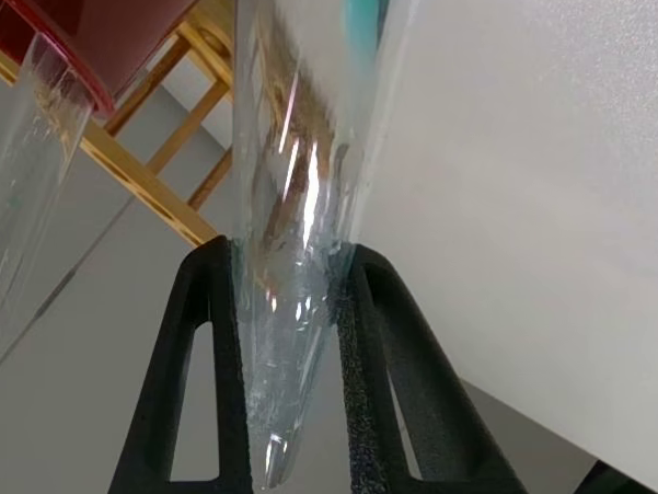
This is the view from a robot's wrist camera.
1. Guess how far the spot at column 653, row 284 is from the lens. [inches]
11.0 inches
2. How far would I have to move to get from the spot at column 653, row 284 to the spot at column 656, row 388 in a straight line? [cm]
11.9 centimetres
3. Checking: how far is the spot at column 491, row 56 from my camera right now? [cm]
22.4 centimetres
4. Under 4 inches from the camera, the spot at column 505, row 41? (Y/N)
N
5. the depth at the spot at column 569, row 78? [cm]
20.9 centimetres
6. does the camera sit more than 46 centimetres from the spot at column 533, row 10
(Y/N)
N
